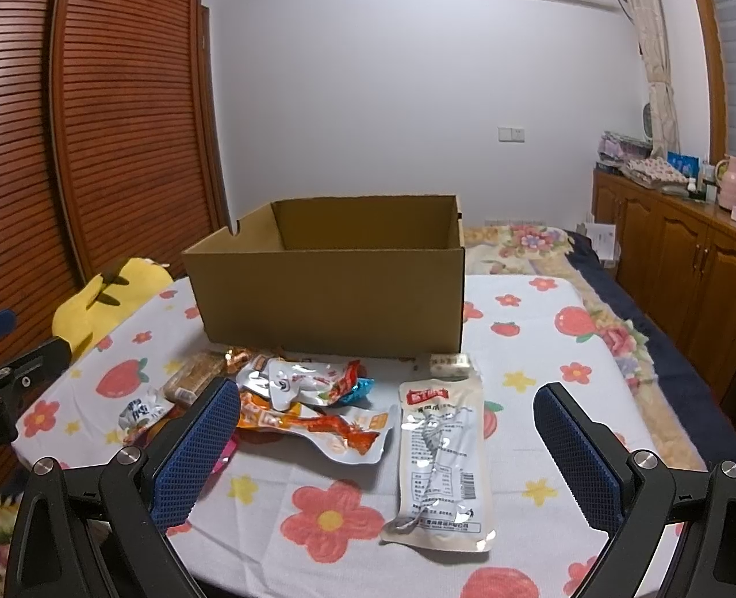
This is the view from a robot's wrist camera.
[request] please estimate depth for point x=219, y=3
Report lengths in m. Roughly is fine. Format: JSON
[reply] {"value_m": 1.7}
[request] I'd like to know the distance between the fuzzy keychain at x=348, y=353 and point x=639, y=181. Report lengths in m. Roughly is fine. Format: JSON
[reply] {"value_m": null}
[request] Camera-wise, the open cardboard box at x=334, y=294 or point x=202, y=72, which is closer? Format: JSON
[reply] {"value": "open cardboard box at x=334, y=294"}
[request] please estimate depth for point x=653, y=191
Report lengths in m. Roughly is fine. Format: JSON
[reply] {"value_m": 1.2}
